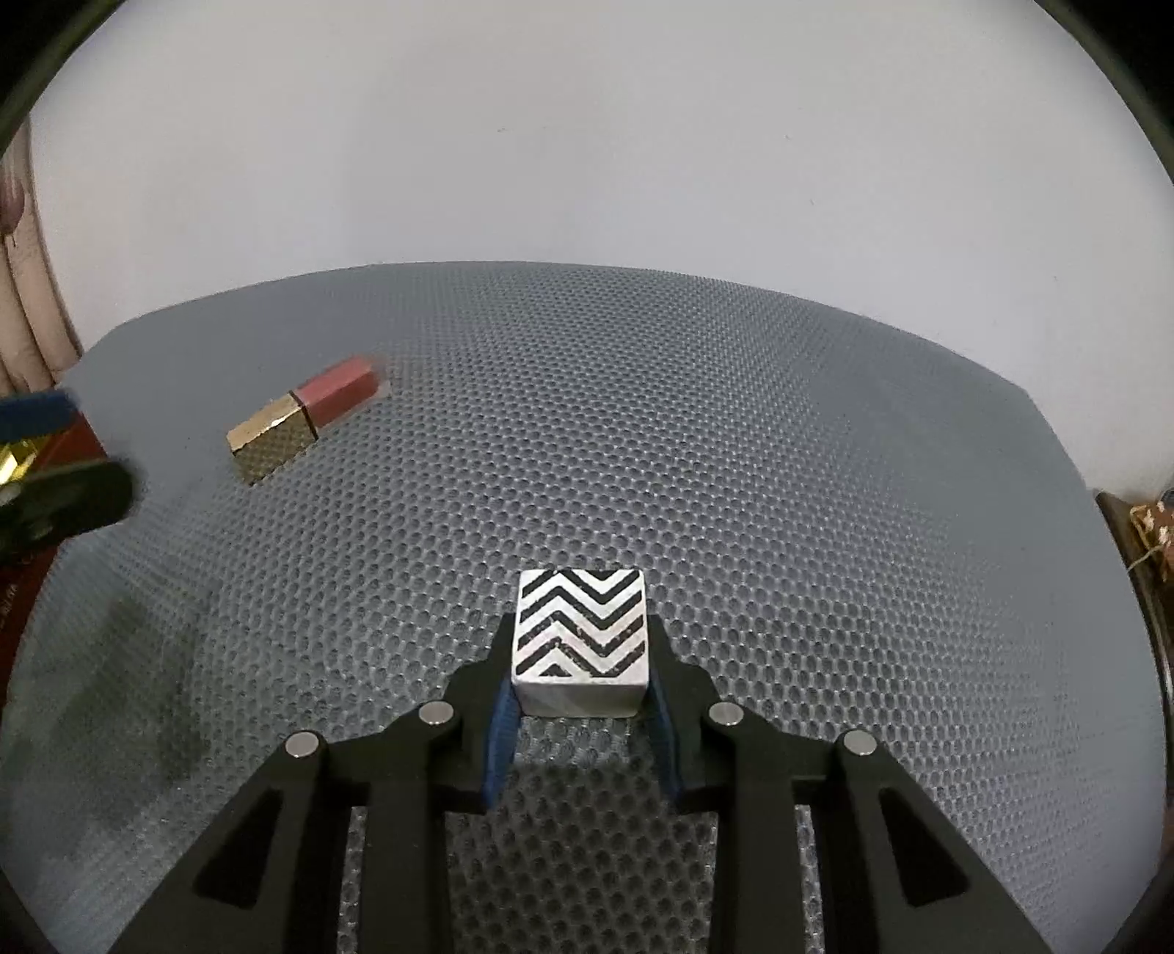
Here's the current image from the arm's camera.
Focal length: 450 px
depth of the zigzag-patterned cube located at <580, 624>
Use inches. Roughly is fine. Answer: It's roughly 4 in from the lens.
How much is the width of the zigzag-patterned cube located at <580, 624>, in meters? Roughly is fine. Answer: Around 0.03 m, I'd say.
